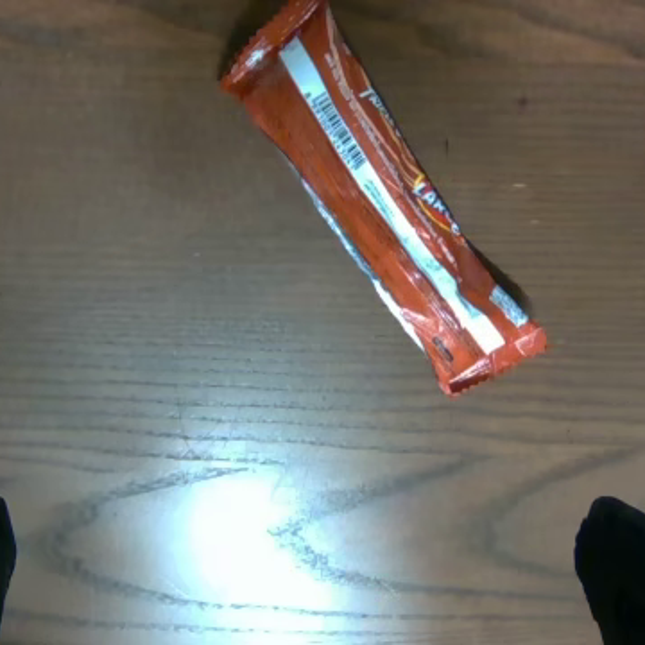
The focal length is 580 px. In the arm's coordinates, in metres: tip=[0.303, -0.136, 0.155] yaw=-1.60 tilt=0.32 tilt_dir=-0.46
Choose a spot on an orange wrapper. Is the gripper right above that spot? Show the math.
Orange wrapper: at (298, 79)
Where the gripper would land: (240, 337)
Offset right in the image ≈ 0.023 m
Offset up in the image ≈ 0.106 m
Image right, in the arm's axes = (cos(yaw), sin(yaw)) = (cos(-1.60), sin(-1.60)) = (-0.029, -1.000)
Image up, in the arm's axes = (-sin(yaw), cos(yaw)) = (1.000, -0.029)
Move = offset right × image right + offset up × image up = 0.023 × (-0.029, -1.000) + 0.106 × (1.000, -0.029) = (0.105, -0.026) m
New position = tip + move = (0.303, -0.136) + (0.105, -0.026) = (0.408, -0.162) m
Distance to move = √(0.105² + (-0.026)²) = 0.108 m
Lined up (within 0.02 m)? 0.108 ≥ 0.02, so no
